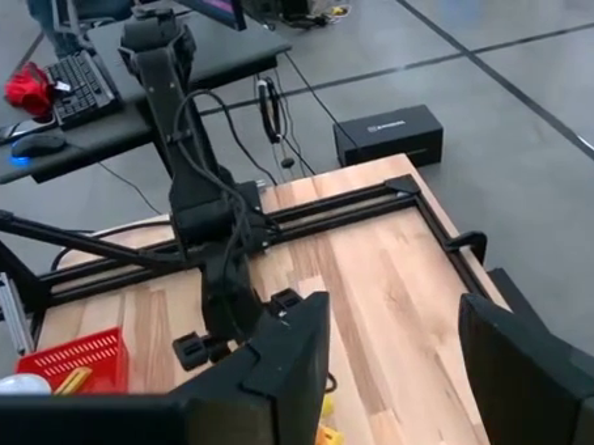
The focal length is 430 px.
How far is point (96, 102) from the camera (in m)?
1.096
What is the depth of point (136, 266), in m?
0.802
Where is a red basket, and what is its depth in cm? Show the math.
Location: (97, 351)
Opposite edges: (20, 360), (127, 360)
Size in pixels = 127 − 20 = 107 px
Actual size ≈ 15.3 cm
Depth = focal length × actual size / size in pixels = 430 × 15.3 / 107 = 61.5 cm
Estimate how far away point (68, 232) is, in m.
0.699
